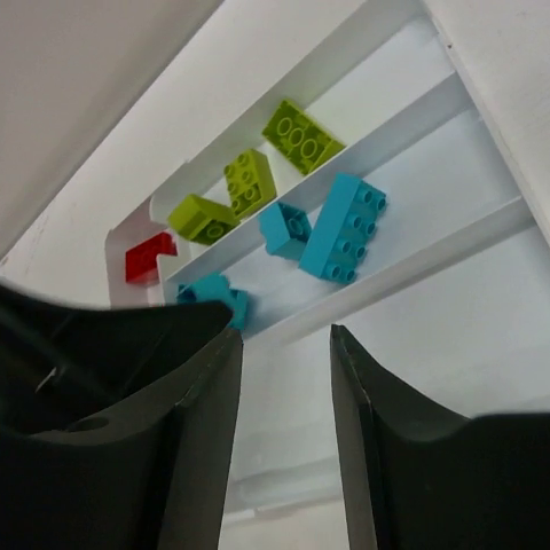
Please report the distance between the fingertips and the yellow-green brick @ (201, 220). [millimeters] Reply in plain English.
The distance separating the yellow-green brick @ (201, 220) from the fingertips is 217 mm.
